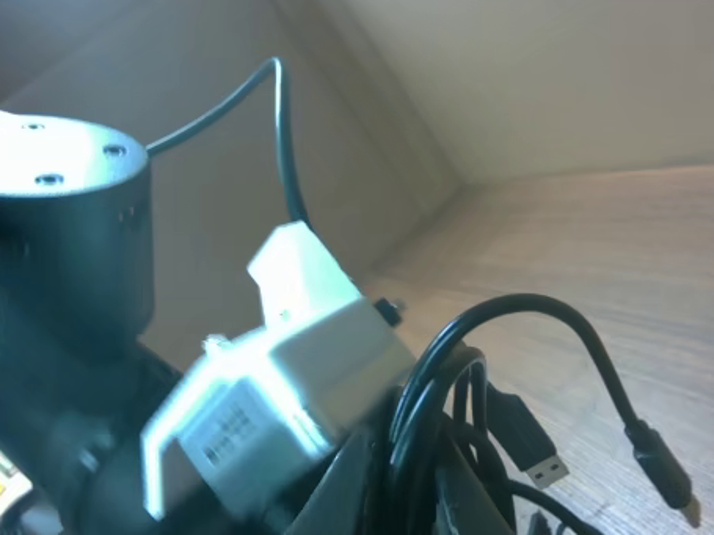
Depth to the spot at pixel (614, 193), please. (in cm) No need to be exact. Just the number.
Answer:
61
Which object has the greater depth, the spot at pixel (61, 80) or the spot at pixel (40, 156)?
Answer:
spot at pixel (61, 80)
i need the depth for the spot at pixel (335, 82)
(in cm) No need to be exact. Just the number.
Answer:
97
Depth to the spot at pixel (589, 418), please. (in cm) No need to be exact. Just the number.
Answer:
37
Give me the depth of the spot at pixel (543, 63). (in cm) No need to be exact. Just the number.
Answer:
64
